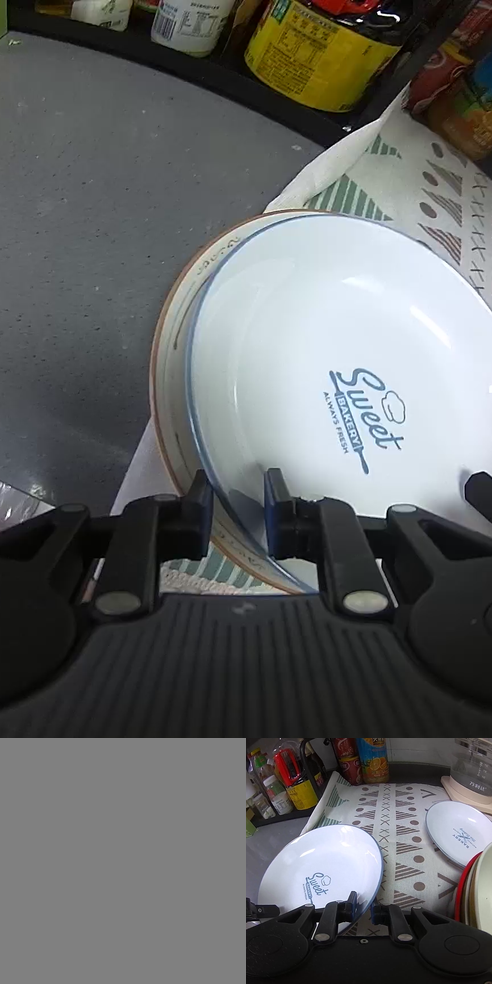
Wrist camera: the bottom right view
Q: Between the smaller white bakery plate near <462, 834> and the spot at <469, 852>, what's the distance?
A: 4.2 cm.
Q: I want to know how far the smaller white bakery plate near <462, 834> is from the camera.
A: 23.0 cm.
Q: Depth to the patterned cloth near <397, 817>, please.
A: 27.5 cm.
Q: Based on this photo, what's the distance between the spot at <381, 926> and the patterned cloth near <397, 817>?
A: 20.6 cm.
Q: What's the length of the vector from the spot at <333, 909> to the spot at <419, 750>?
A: 47.4 cm.
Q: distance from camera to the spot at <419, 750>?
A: 31.6 cm.
